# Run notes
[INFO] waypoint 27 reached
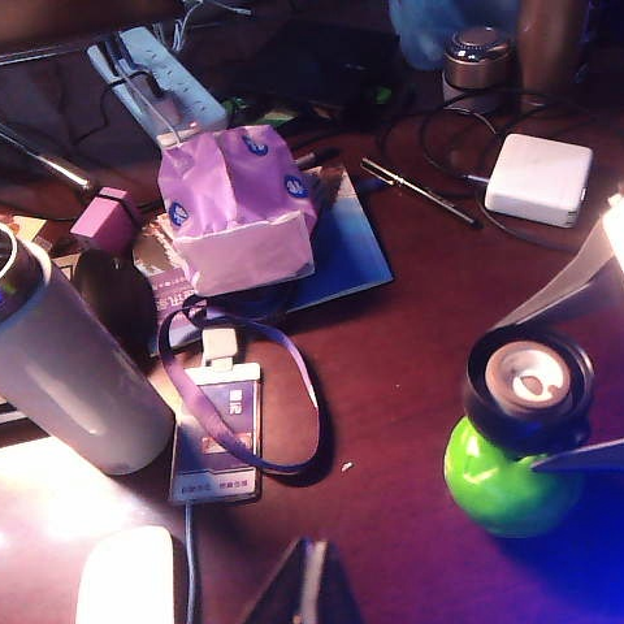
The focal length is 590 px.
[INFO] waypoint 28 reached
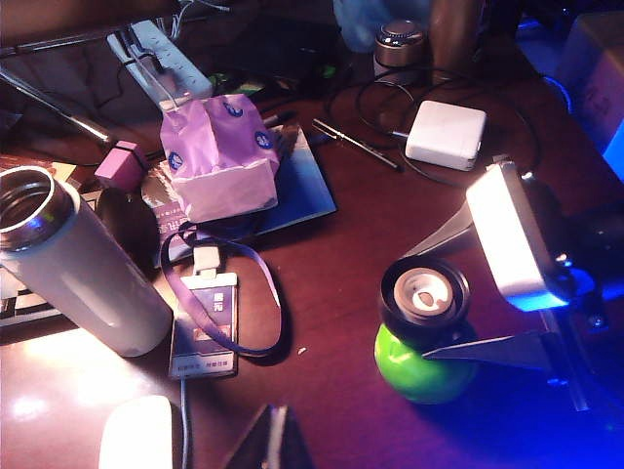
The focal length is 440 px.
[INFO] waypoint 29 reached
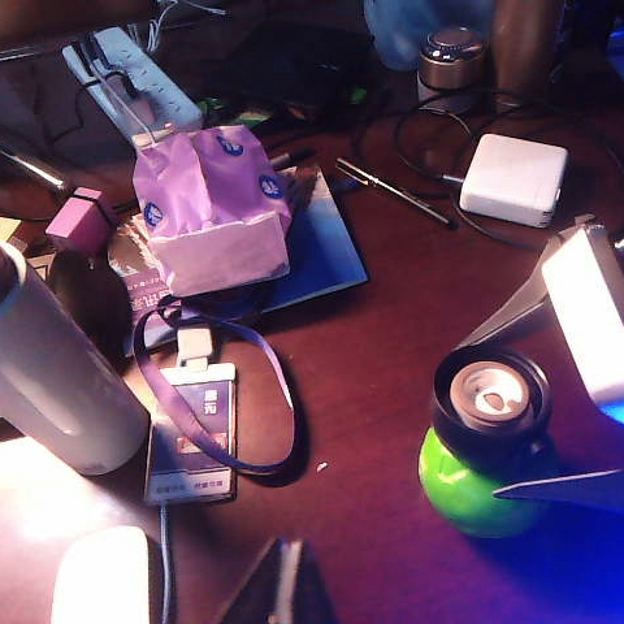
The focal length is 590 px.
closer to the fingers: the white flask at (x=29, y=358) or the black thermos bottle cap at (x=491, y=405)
The black thermos bottle cap
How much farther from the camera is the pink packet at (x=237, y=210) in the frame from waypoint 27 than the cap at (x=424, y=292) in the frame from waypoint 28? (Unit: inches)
4.5 inches
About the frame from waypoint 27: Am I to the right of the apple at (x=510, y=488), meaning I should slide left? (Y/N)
N
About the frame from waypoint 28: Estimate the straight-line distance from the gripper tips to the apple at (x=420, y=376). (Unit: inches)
10.1 inches
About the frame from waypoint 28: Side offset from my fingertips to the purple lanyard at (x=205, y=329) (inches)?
4.0 inches left
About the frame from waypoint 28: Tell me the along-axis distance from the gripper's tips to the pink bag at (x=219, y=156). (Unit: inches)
13.8 inches
